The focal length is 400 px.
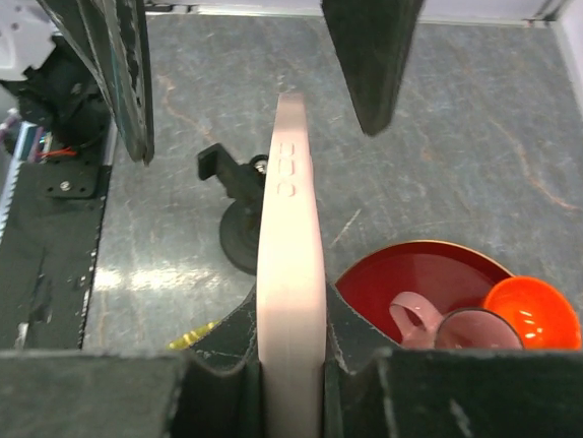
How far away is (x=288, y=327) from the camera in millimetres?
67

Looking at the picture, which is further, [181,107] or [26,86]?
[181,107]

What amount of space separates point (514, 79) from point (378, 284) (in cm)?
42.3

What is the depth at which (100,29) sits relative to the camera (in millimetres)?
108

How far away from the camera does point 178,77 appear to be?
1.979 feet

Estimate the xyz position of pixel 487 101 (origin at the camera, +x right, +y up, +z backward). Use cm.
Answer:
(30.7, 18.5, -61.5)

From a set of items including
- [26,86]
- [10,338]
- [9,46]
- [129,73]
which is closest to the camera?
[129,73]

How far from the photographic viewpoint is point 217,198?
531 mm

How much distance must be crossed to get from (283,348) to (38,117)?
49.8 centimetres

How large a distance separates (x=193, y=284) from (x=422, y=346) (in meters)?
0.273

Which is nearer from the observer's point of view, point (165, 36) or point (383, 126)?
point (383, 126)

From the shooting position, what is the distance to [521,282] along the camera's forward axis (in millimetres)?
442

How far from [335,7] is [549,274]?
501mm

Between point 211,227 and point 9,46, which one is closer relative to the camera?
point 9,46

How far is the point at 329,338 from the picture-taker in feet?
0.283

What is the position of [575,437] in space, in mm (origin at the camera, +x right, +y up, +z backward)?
(22, -17, -29)

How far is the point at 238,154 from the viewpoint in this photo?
1.829 ft

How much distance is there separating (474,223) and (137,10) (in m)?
0.525

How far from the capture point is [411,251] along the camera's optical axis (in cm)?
50.3

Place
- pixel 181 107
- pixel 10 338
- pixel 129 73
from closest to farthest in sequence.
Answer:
pixel 129 73 → pixel 10 338 → pixel 181 107

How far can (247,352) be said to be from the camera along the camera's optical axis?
0.080m

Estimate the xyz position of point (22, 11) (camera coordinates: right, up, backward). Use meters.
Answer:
(-0.261, 0.202, -0.394)

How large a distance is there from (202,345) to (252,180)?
25.7 cm
